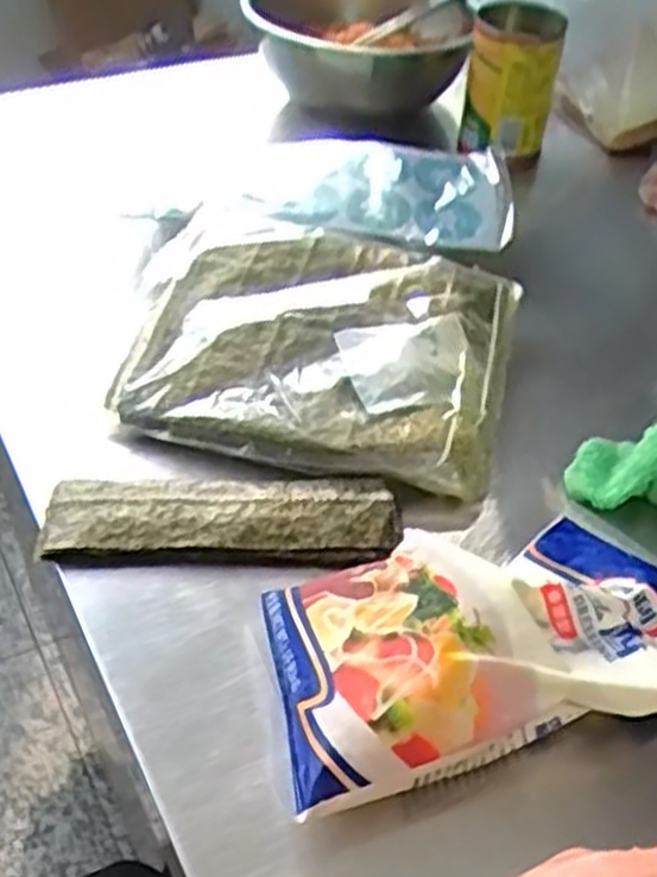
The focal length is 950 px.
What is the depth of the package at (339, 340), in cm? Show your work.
Opposite edges: (141, 325), (504, 397)
Physical span ≈ 23.4 cm
Span in the image = √((504 − 141)² + (397 − 325)²) = 370 px
Depth = focal length × physical span ÷ span in the image = 950 × 23.4 ÷ 370 = 60.1 cm
